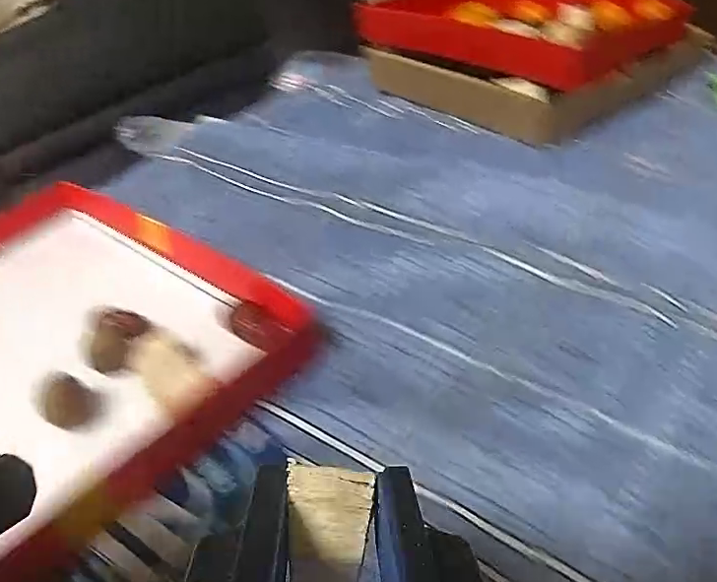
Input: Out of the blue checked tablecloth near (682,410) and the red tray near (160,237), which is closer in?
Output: blue checked tablecloth
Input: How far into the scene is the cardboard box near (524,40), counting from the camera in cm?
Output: 41.9
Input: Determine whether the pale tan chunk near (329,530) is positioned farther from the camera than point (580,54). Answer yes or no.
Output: no
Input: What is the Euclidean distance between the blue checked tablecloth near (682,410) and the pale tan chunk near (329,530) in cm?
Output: 17.6
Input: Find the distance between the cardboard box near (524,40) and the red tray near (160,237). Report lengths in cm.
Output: 29.8
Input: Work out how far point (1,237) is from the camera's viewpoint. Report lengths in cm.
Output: 38.1
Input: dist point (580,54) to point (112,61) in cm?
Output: 102.0
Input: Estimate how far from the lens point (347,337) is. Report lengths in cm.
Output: 28.5
